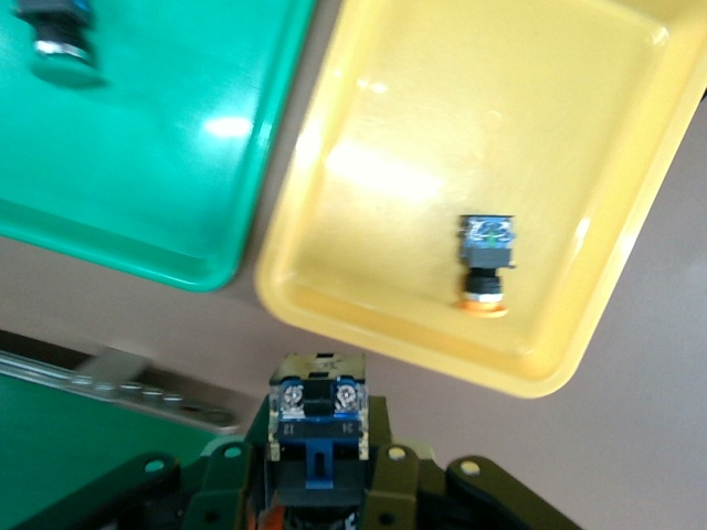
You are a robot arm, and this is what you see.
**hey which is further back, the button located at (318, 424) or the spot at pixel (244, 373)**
The spot at pixel (244, 373)

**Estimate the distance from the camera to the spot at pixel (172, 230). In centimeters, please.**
33.0cm

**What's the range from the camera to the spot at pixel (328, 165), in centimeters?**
32.9cm

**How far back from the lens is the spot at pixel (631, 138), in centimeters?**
33.5cm

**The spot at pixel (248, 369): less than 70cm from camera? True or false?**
True

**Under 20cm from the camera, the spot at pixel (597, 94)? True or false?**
False

